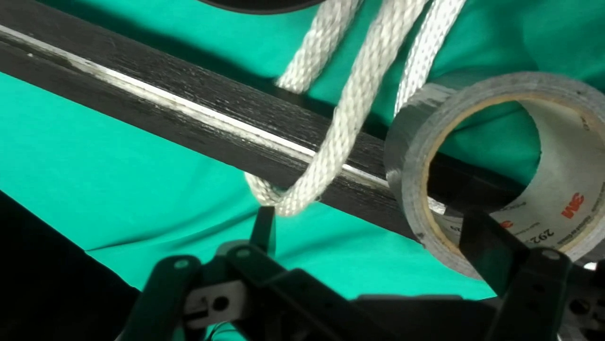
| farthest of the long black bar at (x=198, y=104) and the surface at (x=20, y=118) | The surface at (x=20, y=118). |
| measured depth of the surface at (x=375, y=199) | 23.3 cm. |
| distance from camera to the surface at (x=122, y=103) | 25.2 cm. |
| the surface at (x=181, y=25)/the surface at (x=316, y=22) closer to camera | The surface at (x=316, y=22). |
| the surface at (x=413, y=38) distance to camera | 18.6 cm. |
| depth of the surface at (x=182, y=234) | 37.6 cm. |
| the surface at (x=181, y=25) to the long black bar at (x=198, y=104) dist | 5.3 cm. |
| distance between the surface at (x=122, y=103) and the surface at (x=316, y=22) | 15.5 cm. |
